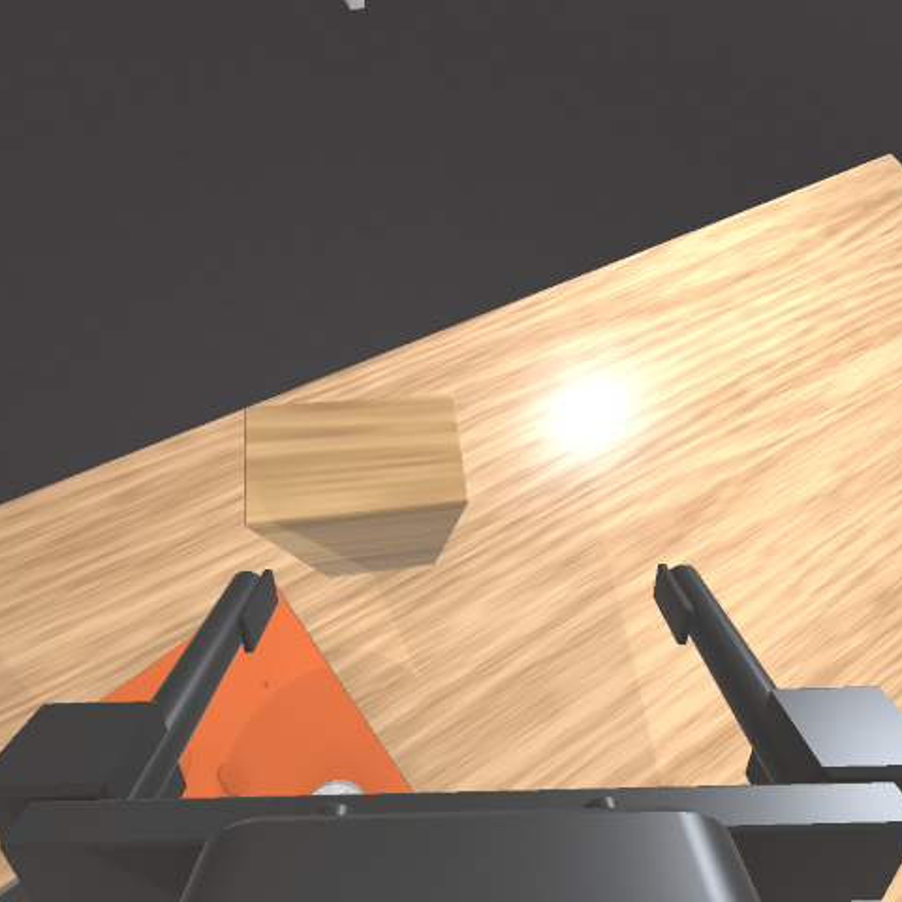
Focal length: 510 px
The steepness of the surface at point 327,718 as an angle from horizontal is 0 deg.
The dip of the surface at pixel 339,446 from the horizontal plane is 0 deg.
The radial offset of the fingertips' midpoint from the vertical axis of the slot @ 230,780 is 0.16 m.
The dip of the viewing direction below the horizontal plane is 71 deg.
